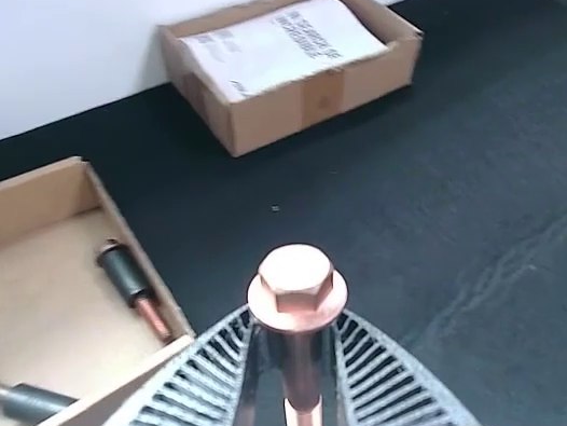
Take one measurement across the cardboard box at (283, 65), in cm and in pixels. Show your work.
Physical size ≈ 21.0 cm
Edge pixels: (184, 95), (415, 27)
Size in the image = √((415 − 184)² + (95 − 27)²) = 241 px
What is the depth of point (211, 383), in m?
0.094
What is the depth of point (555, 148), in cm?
43.6
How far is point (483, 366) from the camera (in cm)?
30.7
